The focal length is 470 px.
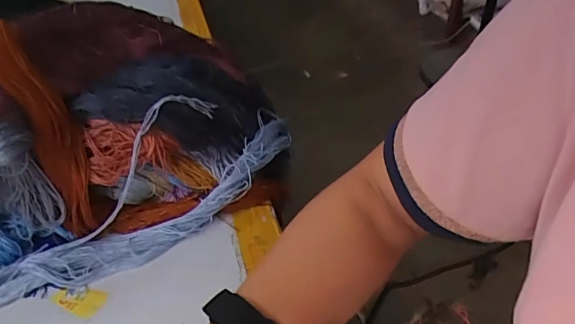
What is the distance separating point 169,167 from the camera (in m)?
0.50

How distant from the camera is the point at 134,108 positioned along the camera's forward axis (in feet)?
1.47

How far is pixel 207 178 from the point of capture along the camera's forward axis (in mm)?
494

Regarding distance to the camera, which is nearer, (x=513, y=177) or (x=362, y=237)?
(x=513, y=177)

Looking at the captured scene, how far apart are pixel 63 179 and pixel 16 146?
0.06m

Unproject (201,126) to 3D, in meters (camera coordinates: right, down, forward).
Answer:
(-0.087, -0.036, 0.473)

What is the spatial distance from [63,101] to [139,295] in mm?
192

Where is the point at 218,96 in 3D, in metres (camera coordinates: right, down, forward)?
(-0.072, -0.069, 0.486)

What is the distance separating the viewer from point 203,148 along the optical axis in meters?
0.48

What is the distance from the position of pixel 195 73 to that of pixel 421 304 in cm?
89.8

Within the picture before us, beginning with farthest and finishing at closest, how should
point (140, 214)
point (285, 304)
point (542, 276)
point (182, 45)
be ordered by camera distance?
point (182, 45), point (140, 214), point (285, 304), point (542, 276)

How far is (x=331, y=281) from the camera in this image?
12.62 inches

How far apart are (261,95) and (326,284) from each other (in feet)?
1.03

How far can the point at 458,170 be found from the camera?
261 mm

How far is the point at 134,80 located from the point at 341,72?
191.7cm

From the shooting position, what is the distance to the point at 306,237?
326mm

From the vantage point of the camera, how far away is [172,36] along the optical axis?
54.3cm

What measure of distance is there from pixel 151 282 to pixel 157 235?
5.0cm

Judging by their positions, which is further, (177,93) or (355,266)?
(177,93)

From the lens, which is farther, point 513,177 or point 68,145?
point 68,145

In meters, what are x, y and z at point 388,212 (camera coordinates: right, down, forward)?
(0.073, 0.036, 0.334)

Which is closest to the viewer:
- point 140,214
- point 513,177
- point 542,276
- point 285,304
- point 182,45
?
point 542,276

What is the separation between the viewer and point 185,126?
465mm
